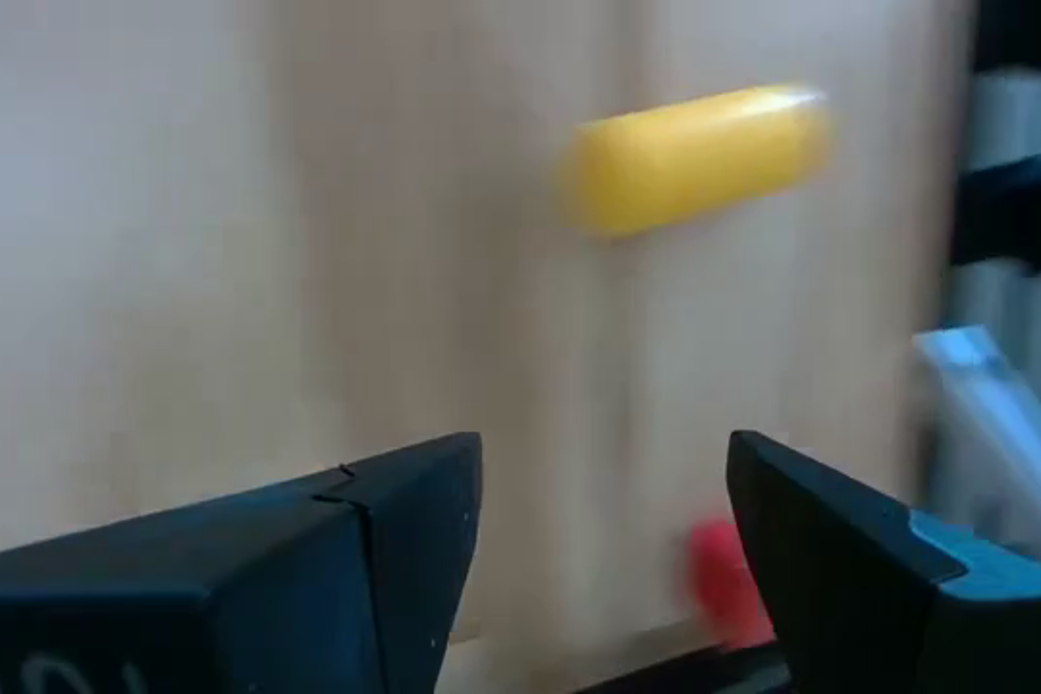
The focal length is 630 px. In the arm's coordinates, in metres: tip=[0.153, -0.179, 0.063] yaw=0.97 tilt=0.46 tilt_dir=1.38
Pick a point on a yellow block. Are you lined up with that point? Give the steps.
Yellow block: pixel (685, 157)
Spot straight below the gripper: (480, 384)
Offset right in the picture ≈ 0.047 m
Offset up in the picture ≈ 0.060 m
Picture right, in the arm's axes = (cos(yaw), sin(yaw)) = (cos(0.97), sin(0.97)) = (0.565, 0.825)
Picture up, in the arm's axes = (-sin(yaw), cos(yaw)) = (-0.825, 0.565)
Move = offset right × picture right + offset up × picture up = 0.047 × (0.565, 0.825) + 0.060 × (-0.825, 0.565) = (-0.023, 0.073) m
New position = tip + move = (0.153, -0.179) + (-0.023, 0.073) = (0.130, -0.106) m
Distance to move = √((-0.023)² + 0.073²) = 0.077 m
Lined up (within 0.02 m)? 0.077 ≥ 0.02, so no
